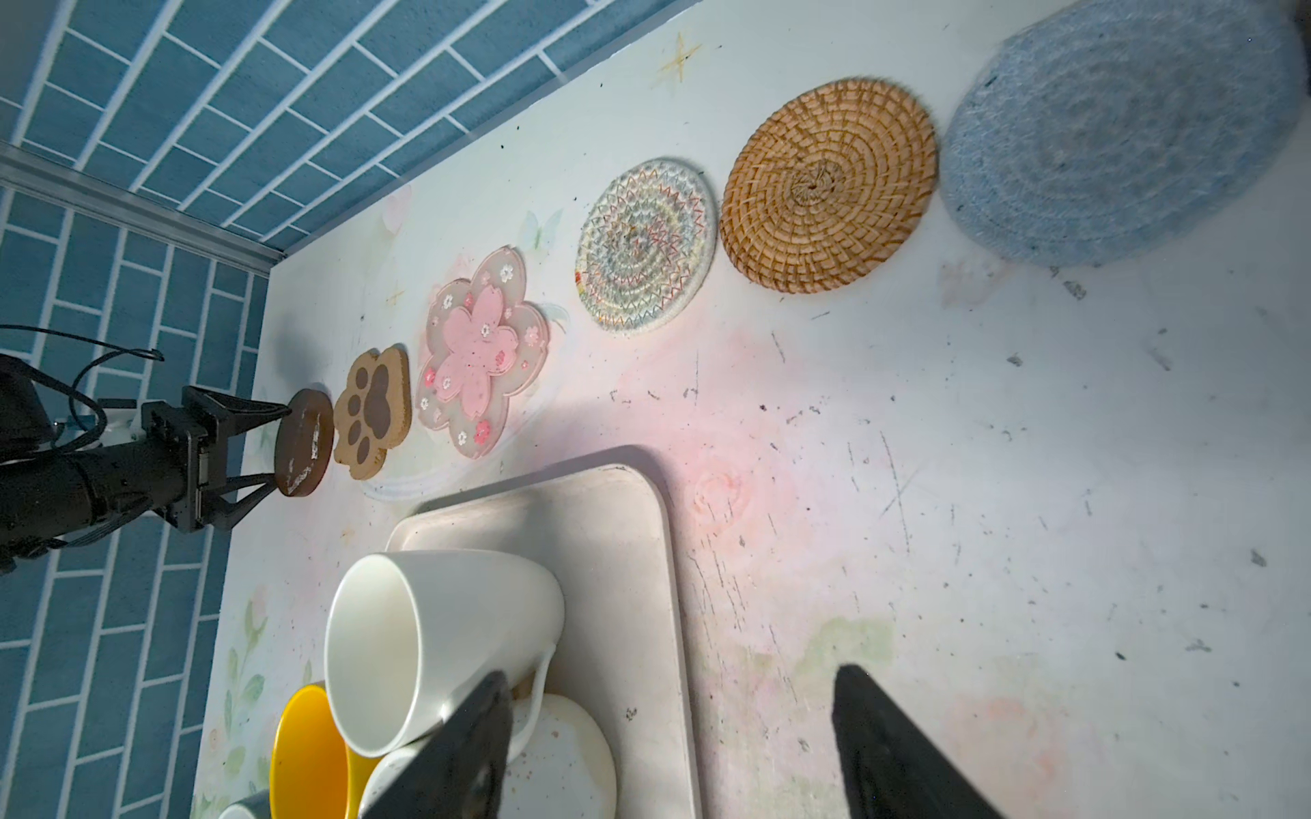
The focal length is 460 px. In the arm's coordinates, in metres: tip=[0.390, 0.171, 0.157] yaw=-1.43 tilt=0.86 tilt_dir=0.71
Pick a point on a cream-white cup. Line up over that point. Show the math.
Cream-white cup: pixel (439, 618)
Where the gripper would land: (826, 607)
Gap right in the image ≈ -0.145 m
Gap up in the image ≈ -0.003 m
Image right, in the arm's axes = (cos(yaw), sin(yaw)) = (cos(-1.43), sin(-1.43)) = (0.140, -0.990)
Image up, in the arm's axes = (-sin(yaw), cos(yaw)) = (0.990, 0.140)
Move = gap right · image right + gap up · image up = -0.145 · (0.140, -0.990) + (-0.003) · (0.990, 0.140) = (-0.023, 0.143) m
Goal = tip + move = (0.390, 0.171) + (-0.023, 0.143) = (0.367, 0.314) m
Length of the move = √((-0.023)² + 0.143²) = 0.145 m
Lined up already (within 0.02 m)? 0.145 ≥ 0.02, so no
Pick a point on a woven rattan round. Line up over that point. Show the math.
Woven rattan round: pixel (835, 172)
Where the gripper would land: (826, 607)
Gap right in the image ≈ 0.024 m
Gap up in the image ≈ 0.201 m
Image right, in the arm's axes = (cos(yaw), sin(yaw)) = (cos(-1.43), sin(-1.43)) = (0.140, -0.990)
Image up, in the arm's axes = (-sin(yaw), cos(yaw)) = (0.990, 0.140)
Move = gap right · image right + gap up · image up = 0.024 · (0.140, -0.990) + 0.201 · (0.990, 0.140) = (0.202, 0.004) m
Goal = tip + move = (0.390, 0.171) + (0.202, 0.004) = (0.592, 0.175) m
Length of the move = √(0.202² + 0.004²) = 0.202 m
Lined up already (within 0.02 m)? 0.202 ≥ 0.02, so no
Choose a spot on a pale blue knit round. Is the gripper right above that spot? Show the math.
Pale blue knit round: pixel (1131, 109)
Where the gripper would land: (826, 607)
Gap right in the image ≈ 0.132 m
Gap up in the image ≈ 0.180 m
Image right, in the arm's axes = (cos(yaw), sin(yaw)) = (cos(-1.43), sin(-1.43)) = (0.140, -0.990)
Image up, in the arm's axes = (-sin(yaw), cos(yaw)) = (0.990, 0.140)
Move = gap right · image right + gap up · image up = 0.132 · (0.140, -0.990) + 0.180 · (0.990, 0.140) = (0.197, -0.105) m
Goal = tip + move = (0.390, 0.171) + (0.197, -0.105) = (0.587, 0.066) m
Length of the move = √(0.197² + (-0.105)²) = 0.223 m
Lined up (within 0.02 m)? 0.223 ≥ 0.02, so no
